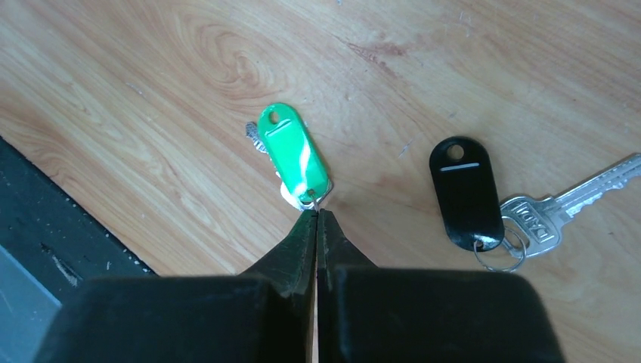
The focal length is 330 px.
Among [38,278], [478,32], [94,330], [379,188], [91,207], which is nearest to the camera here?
[94,330]

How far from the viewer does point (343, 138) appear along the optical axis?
5.68 inches

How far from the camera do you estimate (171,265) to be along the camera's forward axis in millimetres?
223

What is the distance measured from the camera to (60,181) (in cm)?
24.9

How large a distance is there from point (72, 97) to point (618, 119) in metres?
0.28

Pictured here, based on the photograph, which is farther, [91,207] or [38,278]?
[38,278]

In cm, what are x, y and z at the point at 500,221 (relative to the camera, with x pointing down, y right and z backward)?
(1.6, 6.9, -12.2)

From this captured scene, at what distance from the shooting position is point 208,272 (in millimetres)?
209

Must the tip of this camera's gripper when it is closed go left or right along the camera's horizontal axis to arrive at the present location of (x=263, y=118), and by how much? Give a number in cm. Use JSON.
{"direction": "left", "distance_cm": 2.0}

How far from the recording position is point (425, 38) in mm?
120

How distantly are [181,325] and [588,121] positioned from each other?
13.3 centimetres

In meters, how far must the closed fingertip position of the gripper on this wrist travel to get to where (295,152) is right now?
0.03

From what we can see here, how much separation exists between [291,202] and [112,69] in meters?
0.14

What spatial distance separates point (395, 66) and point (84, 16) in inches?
7.25

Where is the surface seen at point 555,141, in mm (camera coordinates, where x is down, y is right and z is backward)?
(-14, 84, -113)

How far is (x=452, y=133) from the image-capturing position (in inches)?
4.94

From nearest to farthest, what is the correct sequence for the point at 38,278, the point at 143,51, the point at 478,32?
the point at 478,32, the point at 143,51, the point at 38,278

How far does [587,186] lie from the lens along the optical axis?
4.38 inches

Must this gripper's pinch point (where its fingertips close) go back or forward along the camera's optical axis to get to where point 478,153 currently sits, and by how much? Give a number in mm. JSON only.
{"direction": "back", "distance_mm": 30}

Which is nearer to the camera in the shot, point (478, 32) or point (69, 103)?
point (478, 32)

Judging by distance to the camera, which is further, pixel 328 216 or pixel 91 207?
pixel 91 207

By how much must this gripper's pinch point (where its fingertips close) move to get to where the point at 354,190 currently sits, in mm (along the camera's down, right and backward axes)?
(-13, 23, -1)

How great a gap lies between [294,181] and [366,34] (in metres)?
0.07

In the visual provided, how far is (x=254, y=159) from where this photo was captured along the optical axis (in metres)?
0.17

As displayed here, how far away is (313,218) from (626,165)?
0.11m

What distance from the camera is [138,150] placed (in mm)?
202

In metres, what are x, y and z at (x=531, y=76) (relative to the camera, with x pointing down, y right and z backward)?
(-0.035, 0.073, -0.110)
